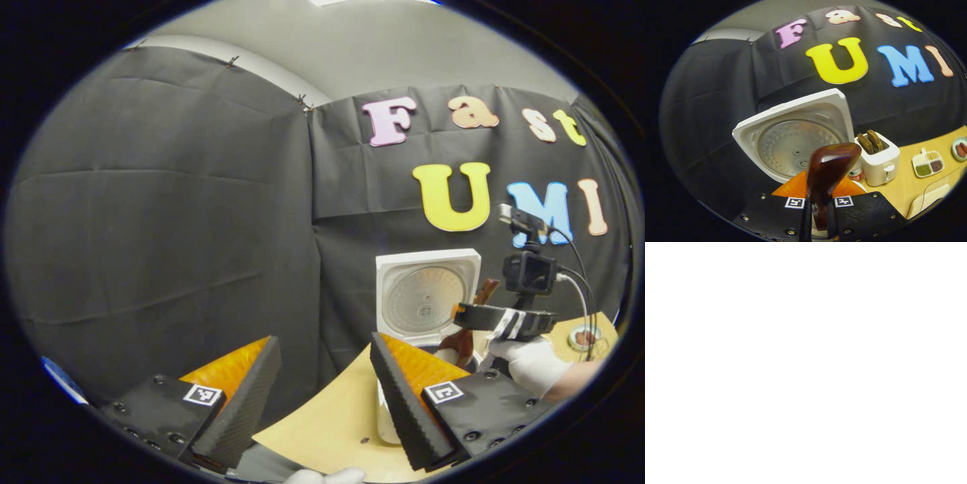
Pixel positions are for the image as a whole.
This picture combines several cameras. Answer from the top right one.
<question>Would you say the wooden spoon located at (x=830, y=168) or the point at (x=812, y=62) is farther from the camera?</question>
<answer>The point at (x=812, y=62) is the farther one.</answer>
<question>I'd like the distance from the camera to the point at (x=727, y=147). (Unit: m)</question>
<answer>The depth is 0.772 m.</answer>
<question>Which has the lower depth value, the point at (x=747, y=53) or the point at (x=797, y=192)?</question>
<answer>The point at (x=797, y=192) is nearer the lens.</answer>
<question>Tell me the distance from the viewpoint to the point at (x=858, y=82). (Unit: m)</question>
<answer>I'd estimate 0.482 m.</answer>
